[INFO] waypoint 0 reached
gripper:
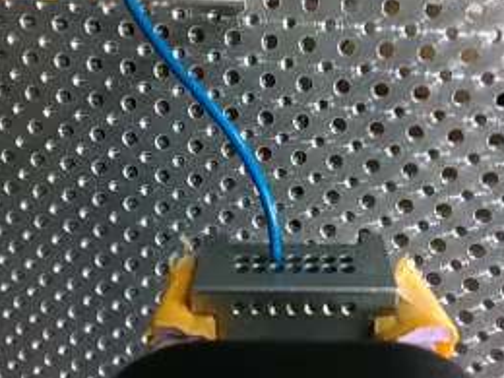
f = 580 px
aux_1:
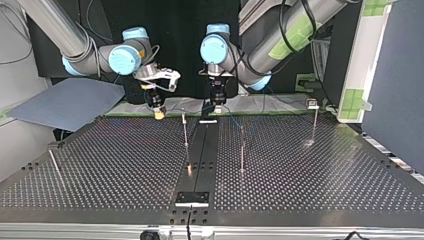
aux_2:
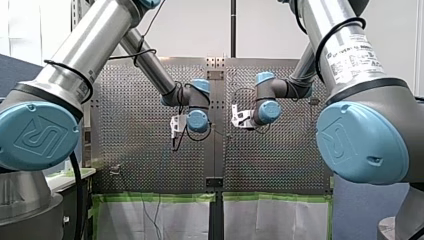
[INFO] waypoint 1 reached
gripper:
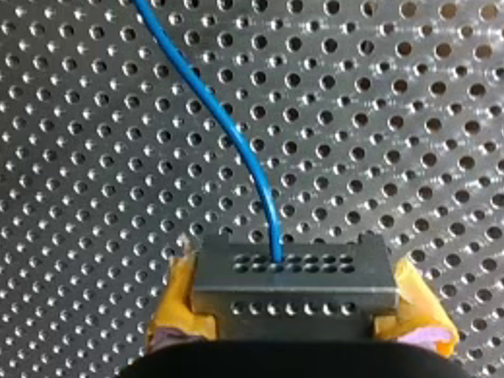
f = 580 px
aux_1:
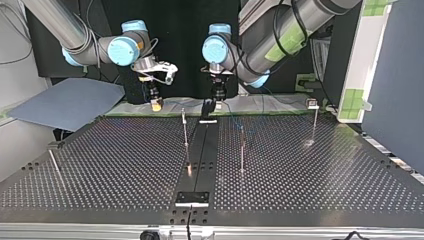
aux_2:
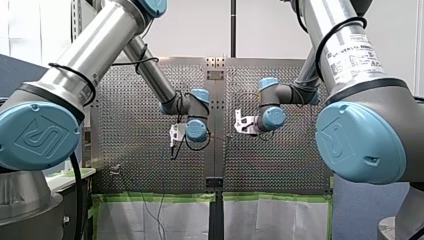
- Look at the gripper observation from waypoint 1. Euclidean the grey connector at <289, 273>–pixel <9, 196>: 33 cm
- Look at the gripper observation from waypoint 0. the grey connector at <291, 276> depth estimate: 13 cm
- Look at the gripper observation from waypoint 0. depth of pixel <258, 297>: 13 cm
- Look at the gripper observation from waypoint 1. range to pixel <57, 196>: 40 cm
